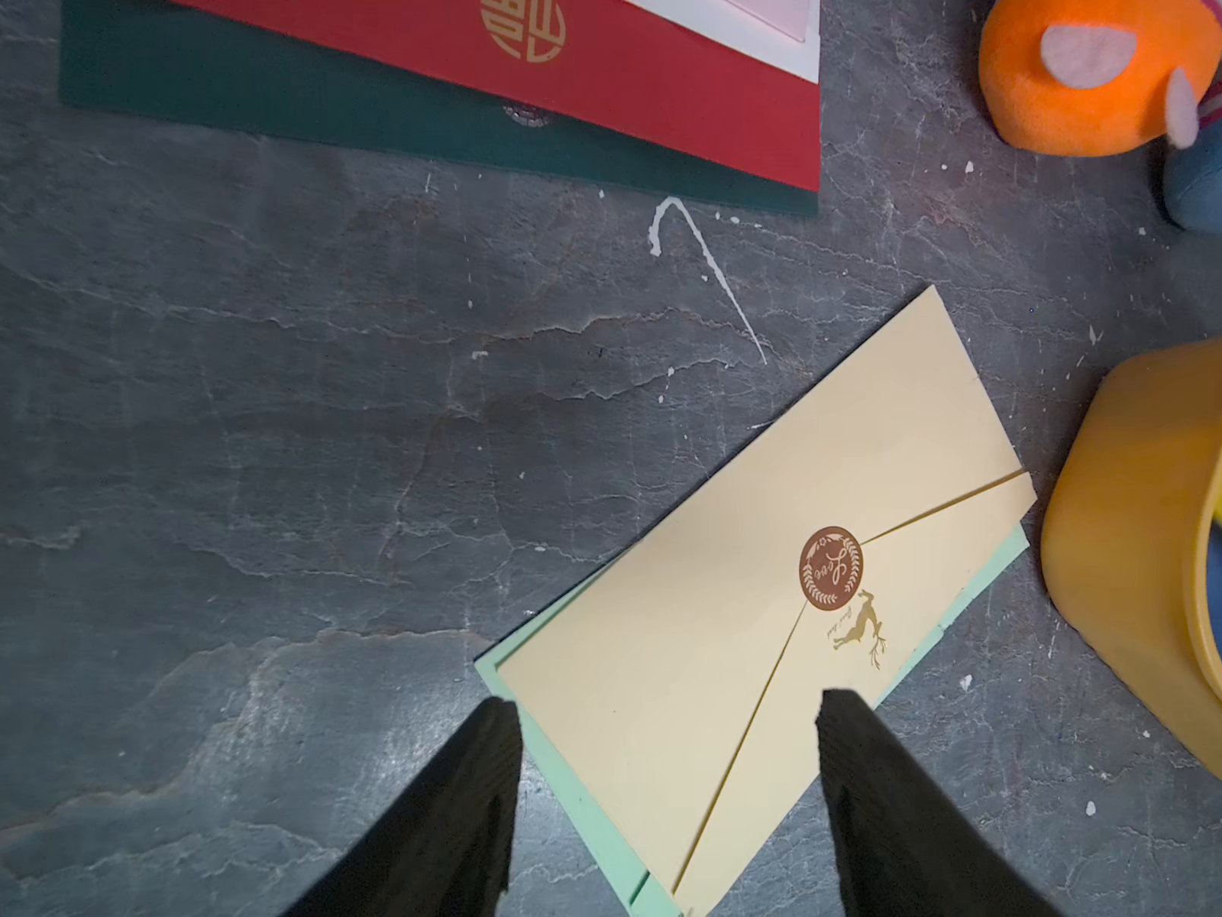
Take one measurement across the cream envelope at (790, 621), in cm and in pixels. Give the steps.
True span ≈ 23.1 cm
Edge pixels: (564, 809), (1009, 442)
Span in pixels = sqrt((1009 - 564)^2 + (809 - 442)^2) = 577 px
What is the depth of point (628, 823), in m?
0.168
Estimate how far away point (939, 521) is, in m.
0.222
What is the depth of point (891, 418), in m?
0.214
